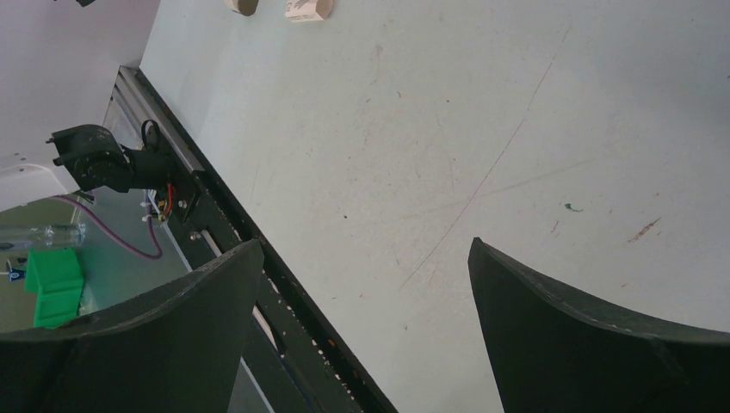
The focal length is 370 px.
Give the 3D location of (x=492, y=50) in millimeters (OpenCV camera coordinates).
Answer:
(105, -132, 311)

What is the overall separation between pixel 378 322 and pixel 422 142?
18.5cm

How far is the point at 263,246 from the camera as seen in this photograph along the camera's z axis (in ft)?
1.617

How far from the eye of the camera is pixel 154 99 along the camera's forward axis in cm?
67.1

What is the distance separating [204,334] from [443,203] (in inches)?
10.54

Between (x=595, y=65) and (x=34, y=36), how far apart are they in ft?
2.823

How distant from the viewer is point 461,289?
0.326 metres

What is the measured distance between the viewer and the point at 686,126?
23.8cm

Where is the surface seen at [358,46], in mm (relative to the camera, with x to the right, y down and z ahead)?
(-10, -171, 396)

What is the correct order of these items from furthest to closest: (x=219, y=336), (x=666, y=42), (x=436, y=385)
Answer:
1. (x=436, y=385)
2. (x=666, y=42)
3. (x=219, y=336)

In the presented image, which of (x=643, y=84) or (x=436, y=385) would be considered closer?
(x=643, y=84)

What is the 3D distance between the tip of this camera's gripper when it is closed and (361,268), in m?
0.246

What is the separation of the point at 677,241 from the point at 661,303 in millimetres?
42

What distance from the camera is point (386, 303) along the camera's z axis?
1.217ft

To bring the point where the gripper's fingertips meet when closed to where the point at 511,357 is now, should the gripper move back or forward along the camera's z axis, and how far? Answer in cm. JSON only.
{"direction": "back", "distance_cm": 4.3}

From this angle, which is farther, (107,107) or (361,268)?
(107,107)

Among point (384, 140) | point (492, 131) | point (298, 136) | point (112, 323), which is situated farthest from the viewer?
point (298, 136)

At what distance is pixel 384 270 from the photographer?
0.373 meters

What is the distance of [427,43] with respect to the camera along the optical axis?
34.8cm

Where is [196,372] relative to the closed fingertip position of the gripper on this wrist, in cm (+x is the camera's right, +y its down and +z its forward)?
(-4.1, 2.5, -5.8)

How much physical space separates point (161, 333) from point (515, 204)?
0.910 feet

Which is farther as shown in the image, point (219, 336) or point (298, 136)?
point (298, 136)

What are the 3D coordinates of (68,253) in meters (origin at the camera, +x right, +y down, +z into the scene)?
(-0.707, 0.110, 0.865)

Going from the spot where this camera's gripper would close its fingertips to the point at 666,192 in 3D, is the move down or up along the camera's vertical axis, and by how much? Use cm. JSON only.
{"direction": "up", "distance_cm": 2.6}

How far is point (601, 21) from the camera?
0.872 feet

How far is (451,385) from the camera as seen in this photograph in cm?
33.0

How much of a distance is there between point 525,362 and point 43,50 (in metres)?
0.904
